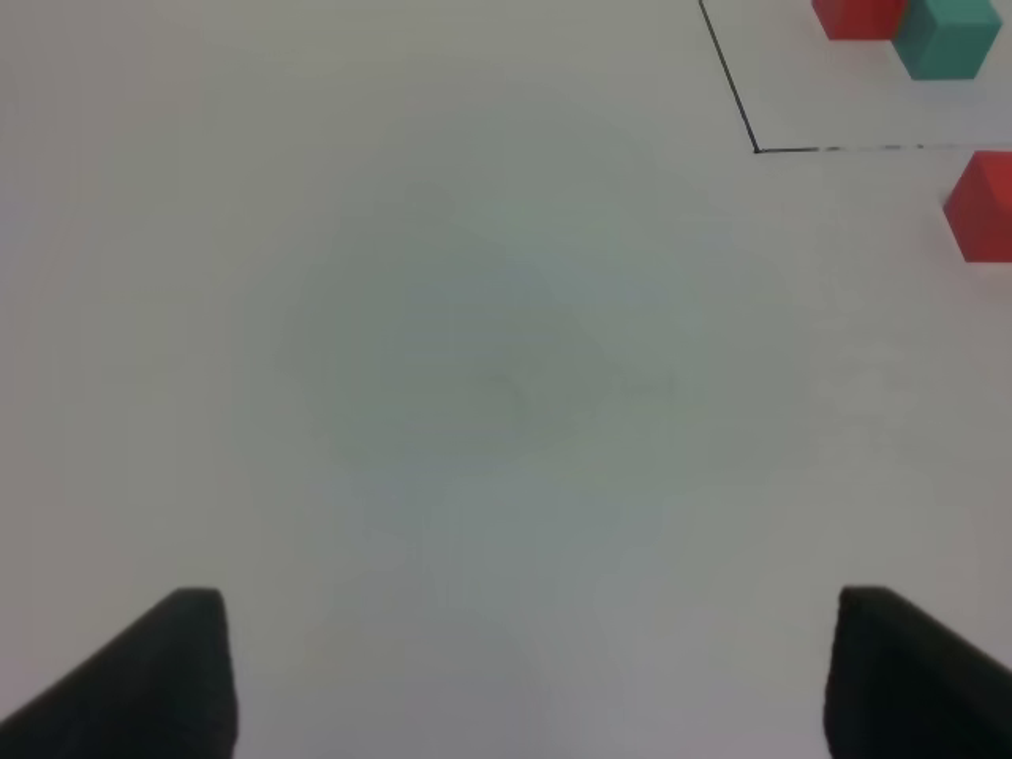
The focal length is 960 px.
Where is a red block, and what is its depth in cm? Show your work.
Position in the image: (978, 206)
Endpoints: (978, 152), (978, 261)
Apparent span = 261 − 152 = 109 px
Actual span ≈ 4.9 cm
Depth = focal length × actual span ÷ apparent span = 960 × 4.9 ÷ 109 = 43.2 cm
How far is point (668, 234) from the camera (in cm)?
44.9
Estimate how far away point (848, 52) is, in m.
0.53
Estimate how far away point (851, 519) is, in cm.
36.6
